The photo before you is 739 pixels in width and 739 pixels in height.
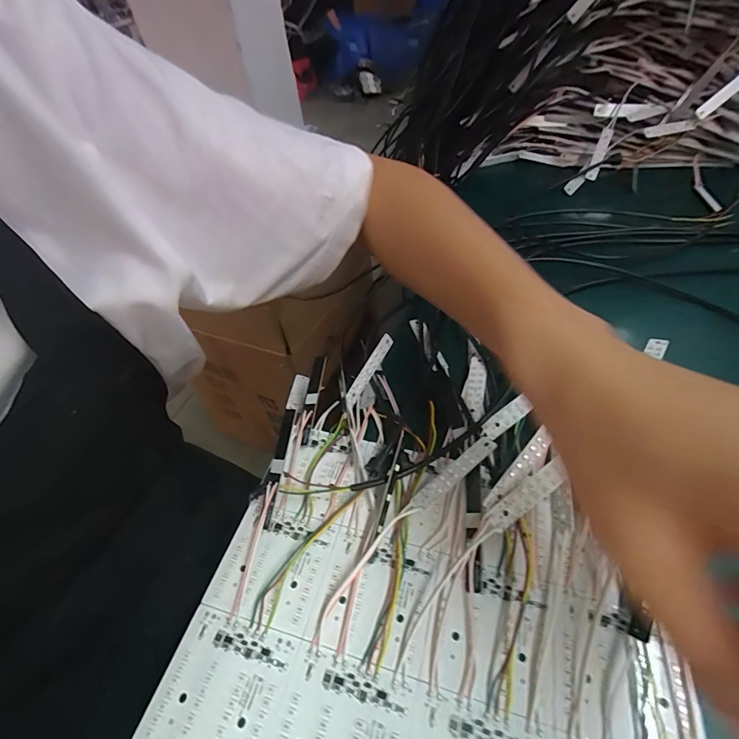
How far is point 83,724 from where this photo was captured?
232mm

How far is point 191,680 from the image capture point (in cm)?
18.9

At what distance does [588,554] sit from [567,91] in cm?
51.8

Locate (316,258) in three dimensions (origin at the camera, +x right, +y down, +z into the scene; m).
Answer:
(-0.035, -0.074, 0.272)

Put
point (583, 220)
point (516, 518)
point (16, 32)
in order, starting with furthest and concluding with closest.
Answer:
point (583, 220) → point (516, 518) → point (16, 32)

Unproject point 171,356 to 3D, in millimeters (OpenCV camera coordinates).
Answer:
(-124, -8, 255)

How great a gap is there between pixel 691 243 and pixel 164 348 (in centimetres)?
47.1

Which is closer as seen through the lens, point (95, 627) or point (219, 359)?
point (95, 627)

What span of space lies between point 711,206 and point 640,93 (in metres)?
0.168

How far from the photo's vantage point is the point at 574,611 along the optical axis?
0.648ft

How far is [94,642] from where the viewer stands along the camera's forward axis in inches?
9.95

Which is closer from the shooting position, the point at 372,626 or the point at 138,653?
the point at 372,626

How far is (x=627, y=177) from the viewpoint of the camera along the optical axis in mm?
508

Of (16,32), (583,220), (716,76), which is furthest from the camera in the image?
(716,76)

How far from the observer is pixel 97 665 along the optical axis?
0.813ft

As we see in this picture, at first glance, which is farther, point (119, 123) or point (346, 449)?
point (346, 449)

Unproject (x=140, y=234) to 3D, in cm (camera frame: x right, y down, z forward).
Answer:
(-10.6, -6.3, 18.9)

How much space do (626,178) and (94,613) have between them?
680 mm

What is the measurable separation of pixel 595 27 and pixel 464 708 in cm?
62.0

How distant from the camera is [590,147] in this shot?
1.690 ft

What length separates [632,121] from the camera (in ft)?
1.560

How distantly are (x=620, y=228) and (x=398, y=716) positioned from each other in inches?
17.65

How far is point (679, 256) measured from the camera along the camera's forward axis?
1.242ft
